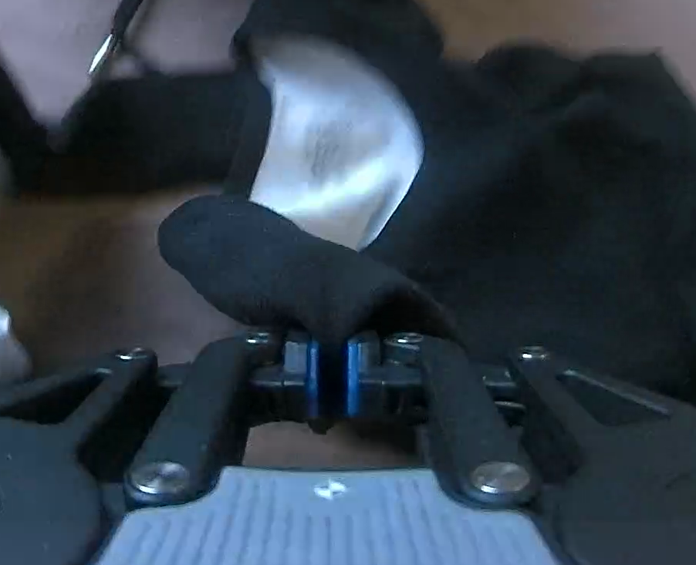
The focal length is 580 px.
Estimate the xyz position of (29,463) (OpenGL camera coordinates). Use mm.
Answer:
(-42, -26, -67)

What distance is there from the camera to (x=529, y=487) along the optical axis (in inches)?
2.72

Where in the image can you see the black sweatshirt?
(589,194)

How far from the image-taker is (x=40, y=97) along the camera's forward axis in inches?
10.01

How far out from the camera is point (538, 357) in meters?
0.105

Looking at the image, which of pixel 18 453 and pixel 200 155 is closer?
pixel 18 453

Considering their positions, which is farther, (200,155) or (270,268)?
(200,155)

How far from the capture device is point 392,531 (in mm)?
64

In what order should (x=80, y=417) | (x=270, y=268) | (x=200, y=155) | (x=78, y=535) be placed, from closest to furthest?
1. (x=78, y=535)
2. (x=80, y=417)
3. (x=270, y=268)
4. (x=200, y=155)

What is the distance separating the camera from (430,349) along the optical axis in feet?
0.372

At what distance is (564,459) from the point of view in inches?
3.14

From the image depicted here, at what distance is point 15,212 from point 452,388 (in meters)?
0.222

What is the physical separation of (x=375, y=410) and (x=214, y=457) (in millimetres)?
44

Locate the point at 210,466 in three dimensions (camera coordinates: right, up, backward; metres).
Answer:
(-0.018, -0.025, -0.074)

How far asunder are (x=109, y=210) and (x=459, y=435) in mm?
213

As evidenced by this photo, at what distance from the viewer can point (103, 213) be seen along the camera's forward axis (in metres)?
0.245

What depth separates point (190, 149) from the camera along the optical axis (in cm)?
24.8

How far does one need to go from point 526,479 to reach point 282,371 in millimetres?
57
